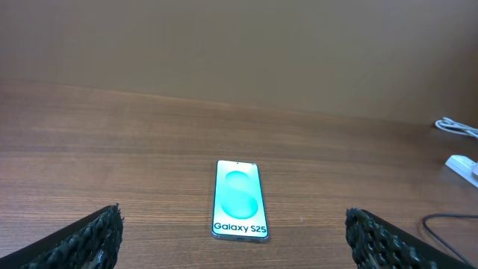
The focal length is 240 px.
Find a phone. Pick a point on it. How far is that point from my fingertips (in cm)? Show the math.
Where the fingertips would meet: at (237, 220), depth ≈ 9.5 cm
Phone: at (240, 219), depth ≈ 30.8 cm
Forward = object depth − fingertip depth = 30.8 − 9.5 = 21.3 cm
Right of the fingertips ≈ 0.2 cm
Down from the fingertips ≈ 7.3 cm
Total distance = √(forward² + right² + down²) = √(21.3² + 0.2² + 7.3²) = 22.5 cm
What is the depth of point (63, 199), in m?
0.287
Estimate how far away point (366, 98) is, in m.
0.678
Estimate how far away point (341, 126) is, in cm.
63.1
